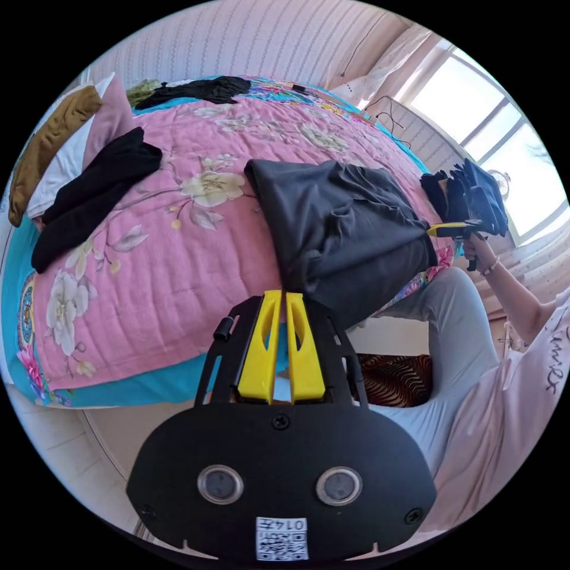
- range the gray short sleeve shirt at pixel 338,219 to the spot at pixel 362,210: 8.1 cm.
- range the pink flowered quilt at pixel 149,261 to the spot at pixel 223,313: 11.2 cm.
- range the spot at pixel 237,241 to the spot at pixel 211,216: 5.3 cm.
